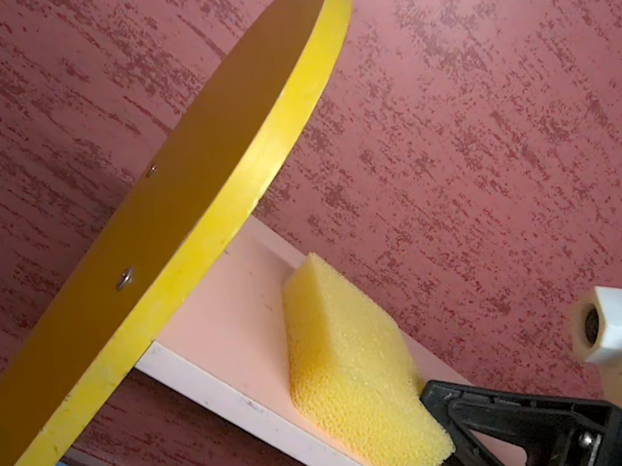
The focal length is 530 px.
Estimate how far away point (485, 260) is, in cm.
65.6
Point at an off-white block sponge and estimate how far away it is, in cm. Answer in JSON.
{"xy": [356, 381], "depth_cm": 21.4}
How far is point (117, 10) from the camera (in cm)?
47.3
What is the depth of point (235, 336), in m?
0.223
